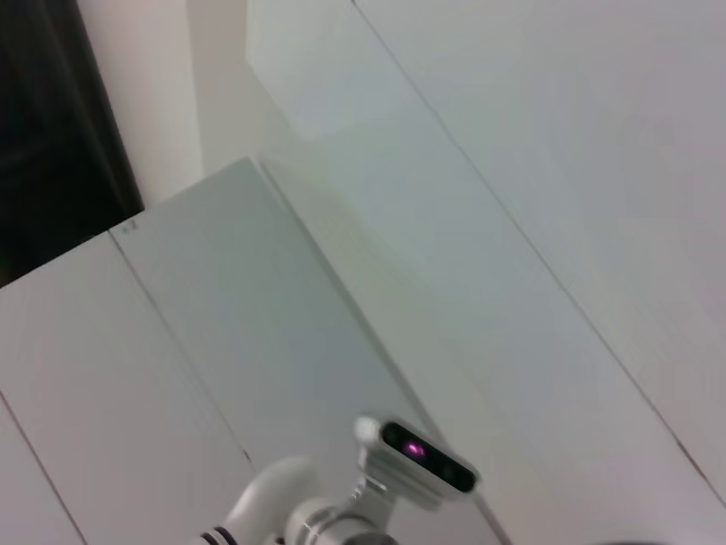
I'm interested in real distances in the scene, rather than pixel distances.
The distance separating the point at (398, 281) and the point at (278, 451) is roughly 0.5m.
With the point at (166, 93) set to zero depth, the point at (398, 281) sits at -0.8m.
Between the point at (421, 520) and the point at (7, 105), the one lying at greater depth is the point at (7, 105).
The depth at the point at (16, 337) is 1.5m.
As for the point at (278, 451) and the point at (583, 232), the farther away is the point at (278, 451).
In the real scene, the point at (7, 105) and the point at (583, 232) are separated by 3.6m, point to point.
